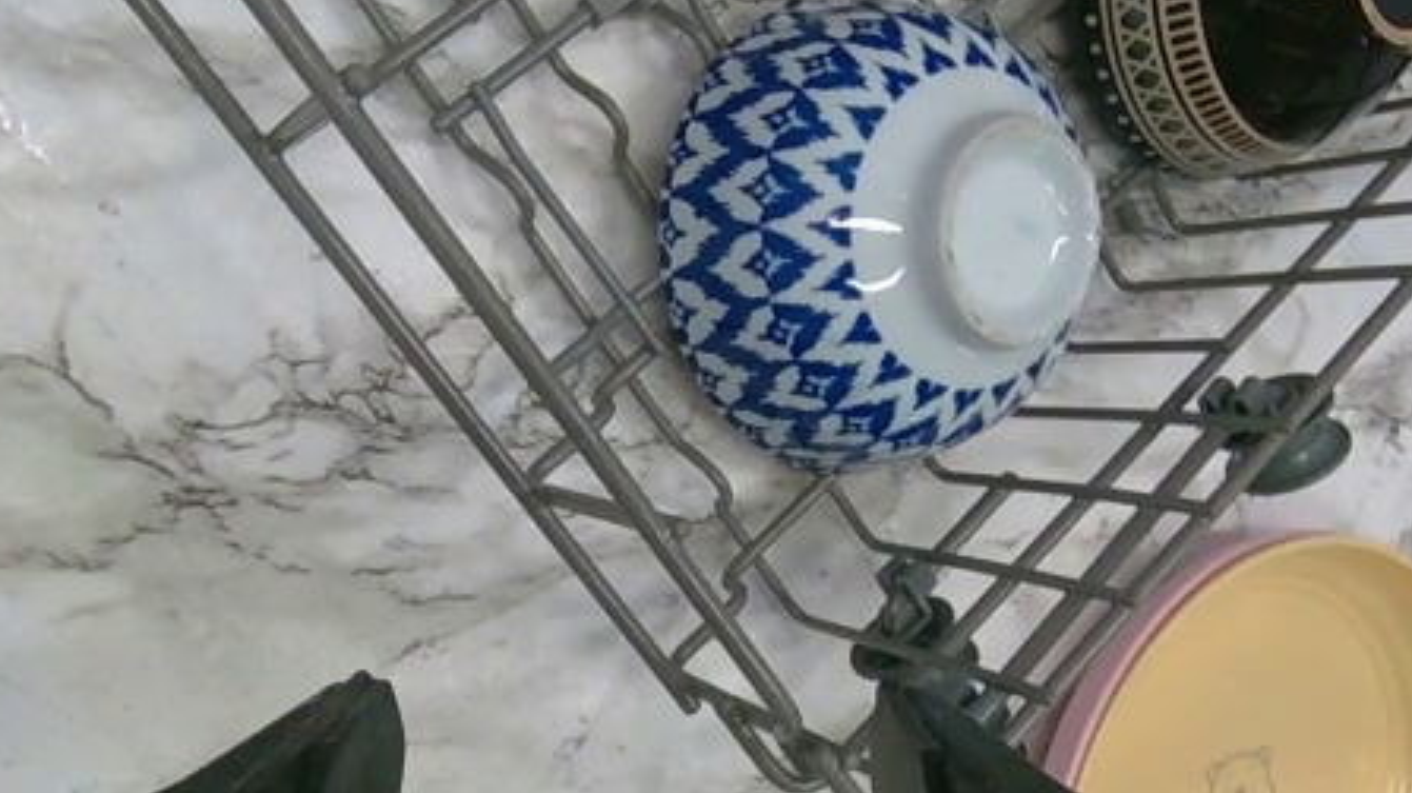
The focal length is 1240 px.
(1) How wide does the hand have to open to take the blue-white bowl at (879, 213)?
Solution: Around 9.7 cm
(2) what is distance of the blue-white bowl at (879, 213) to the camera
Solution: Around 25.8 cm
